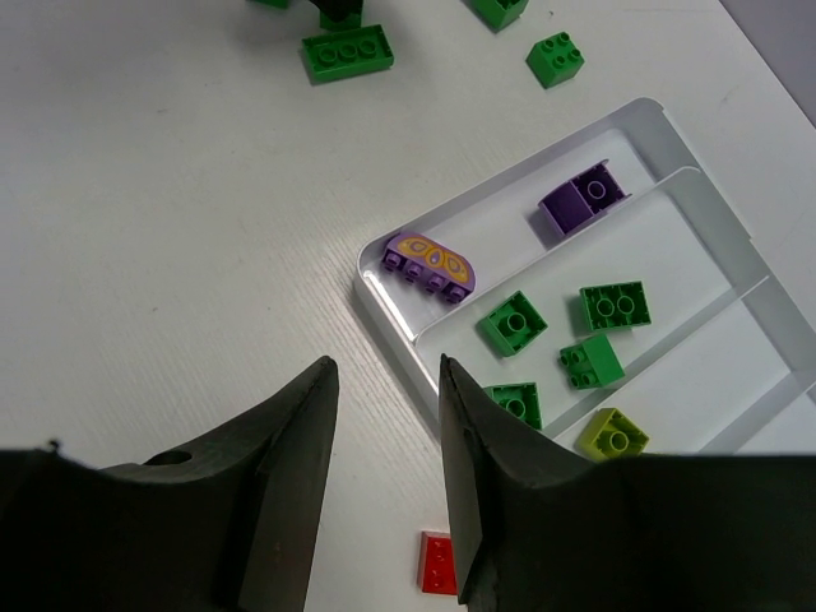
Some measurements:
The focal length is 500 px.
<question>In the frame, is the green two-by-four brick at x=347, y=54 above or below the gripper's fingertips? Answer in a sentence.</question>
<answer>The green two-by-four brick at x=347, y=54 appears above the gripper's fingertips in the frame.</answer>
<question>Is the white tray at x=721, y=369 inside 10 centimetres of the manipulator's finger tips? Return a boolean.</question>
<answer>False</answer>
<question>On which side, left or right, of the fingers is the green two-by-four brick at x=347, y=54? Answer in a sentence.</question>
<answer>To grasp the green two-by-four brick at x=347, y=54, the jaws have to slide left.</answer>
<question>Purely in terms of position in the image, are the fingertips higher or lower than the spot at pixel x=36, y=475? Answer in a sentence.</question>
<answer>The fingertips are higher in the image.</answer>
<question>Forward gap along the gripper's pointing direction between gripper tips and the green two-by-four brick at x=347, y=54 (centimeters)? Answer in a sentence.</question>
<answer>Only counting the approach direction, the green two-by-four brick at x=347, y=54 is forward of the fingertip plane by 30.9 centimetres.</answer>
